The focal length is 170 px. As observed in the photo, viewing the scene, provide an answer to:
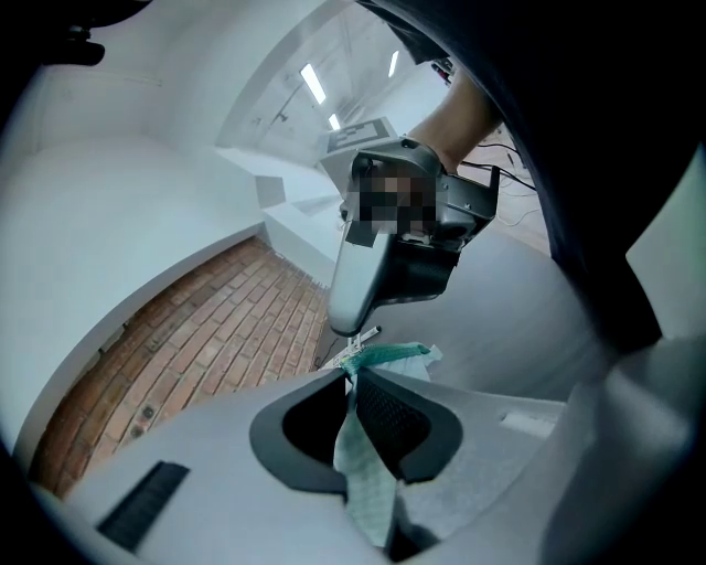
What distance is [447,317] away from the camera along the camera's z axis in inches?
12.17

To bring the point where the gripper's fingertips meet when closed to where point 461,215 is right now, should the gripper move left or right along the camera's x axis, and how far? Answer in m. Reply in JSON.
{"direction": "right", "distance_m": 0.072}

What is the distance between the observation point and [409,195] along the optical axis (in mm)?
109

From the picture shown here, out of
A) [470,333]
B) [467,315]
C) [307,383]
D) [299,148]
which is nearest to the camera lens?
[307,383]

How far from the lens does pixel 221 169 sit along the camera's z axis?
2.563 feet

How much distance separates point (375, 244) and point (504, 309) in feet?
0.88

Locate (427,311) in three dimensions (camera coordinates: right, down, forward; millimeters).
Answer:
(175, 67, 365)

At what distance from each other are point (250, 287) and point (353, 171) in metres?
0.83

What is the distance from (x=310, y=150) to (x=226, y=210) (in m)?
3.89

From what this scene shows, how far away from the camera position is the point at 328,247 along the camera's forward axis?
1.18m

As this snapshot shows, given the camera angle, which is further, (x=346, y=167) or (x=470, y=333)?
(x=470, y=333)

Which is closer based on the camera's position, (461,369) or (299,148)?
(461,369)

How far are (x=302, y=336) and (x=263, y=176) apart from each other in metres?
1.02

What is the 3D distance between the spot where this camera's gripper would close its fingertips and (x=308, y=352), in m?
0.71

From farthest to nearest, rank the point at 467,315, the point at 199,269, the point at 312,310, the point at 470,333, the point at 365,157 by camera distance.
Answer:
the point at 312,310
the point at 199,269
the point at 467,315
the point at 470,333
the point at 365,157

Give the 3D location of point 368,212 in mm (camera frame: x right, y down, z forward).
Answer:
(12, -49, 111)

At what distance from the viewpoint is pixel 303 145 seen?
3039 mm

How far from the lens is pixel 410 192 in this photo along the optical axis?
10.8 centimetres

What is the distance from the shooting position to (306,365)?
0.68 m

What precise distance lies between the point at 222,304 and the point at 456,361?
811mm

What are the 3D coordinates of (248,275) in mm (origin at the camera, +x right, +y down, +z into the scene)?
(-545, -41, 797)

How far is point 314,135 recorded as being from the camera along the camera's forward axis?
9.903 ft

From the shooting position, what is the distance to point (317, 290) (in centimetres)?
109.5

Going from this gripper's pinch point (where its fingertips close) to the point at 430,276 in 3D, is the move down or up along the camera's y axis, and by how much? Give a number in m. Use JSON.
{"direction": "up", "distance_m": 0.059}

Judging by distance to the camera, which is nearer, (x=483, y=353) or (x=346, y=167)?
(x=346, y=167)

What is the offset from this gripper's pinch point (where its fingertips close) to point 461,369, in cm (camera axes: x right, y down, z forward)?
(16.5, 8.3, 10.9)

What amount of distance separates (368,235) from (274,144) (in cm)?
357.0
